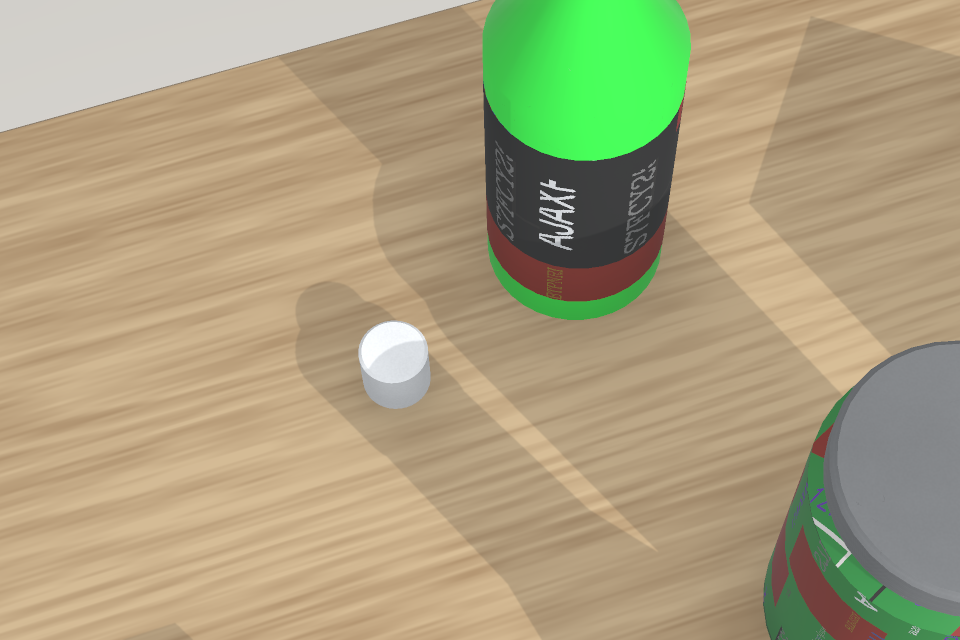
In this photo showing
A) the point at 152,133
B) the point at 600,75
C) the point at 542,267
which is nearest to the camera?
the point at 600,75

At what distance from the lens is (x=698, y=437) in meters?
0.659

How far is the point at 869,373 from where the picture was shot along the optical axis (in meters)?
0.525

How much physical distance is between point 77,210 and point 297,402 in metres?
0.122

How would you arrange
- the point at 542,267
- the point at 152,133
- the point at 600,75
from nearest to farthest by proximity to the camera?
1. the point at 600,75
2. the point at 542,267
3. the point at 152,133

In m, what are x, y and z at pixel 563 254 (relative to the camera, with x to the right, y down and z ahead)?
(0.029, -0.023, 0.637)

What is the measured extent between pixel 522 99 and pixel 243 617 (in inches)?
8.15

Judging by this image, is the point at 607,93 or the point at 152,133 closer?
the point at 607,93

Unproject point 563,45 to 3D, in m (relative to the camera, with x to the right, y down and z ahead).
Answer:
(0.025, -0.083, 0.550)

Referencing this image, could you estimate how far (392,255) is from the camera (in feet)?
2.281

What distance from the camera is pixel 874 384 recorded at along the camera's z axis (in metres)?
0.522

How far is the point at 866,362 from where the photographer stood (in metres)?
0.672

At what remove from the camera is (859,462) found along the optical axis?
0.511m

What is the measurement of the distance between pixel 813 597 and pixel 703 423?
0.400 feet

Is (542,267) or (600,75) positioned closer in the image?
(600,75)

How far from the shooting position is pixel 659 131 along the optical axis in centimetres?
58.3

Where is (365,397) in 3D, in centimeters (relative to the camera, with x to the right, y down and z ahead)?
(-4.2, 2.8, 66.9)

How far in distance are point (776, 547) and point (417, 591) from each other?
0.413ft

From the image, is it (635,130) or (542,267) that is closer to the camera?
(635,130)

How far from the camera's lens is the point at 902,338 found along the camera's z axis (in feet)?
2.217

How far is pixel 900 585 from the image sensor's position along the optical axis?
19.74 inches

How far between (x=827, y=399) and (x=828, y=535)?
0.151 meters

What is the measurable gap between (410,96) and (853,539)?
0.981 ft
